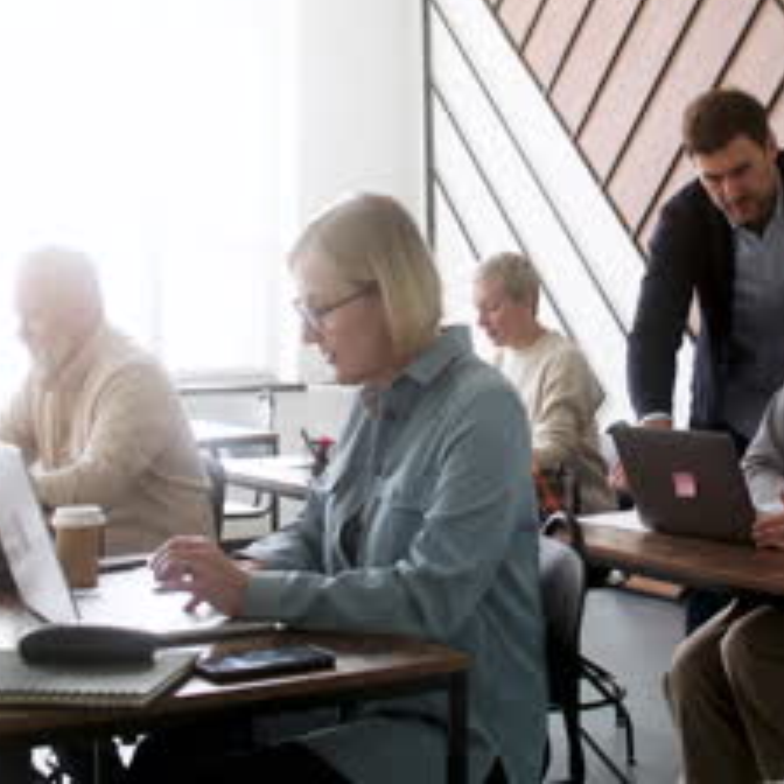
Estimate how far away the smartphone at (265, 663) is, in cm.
159.3
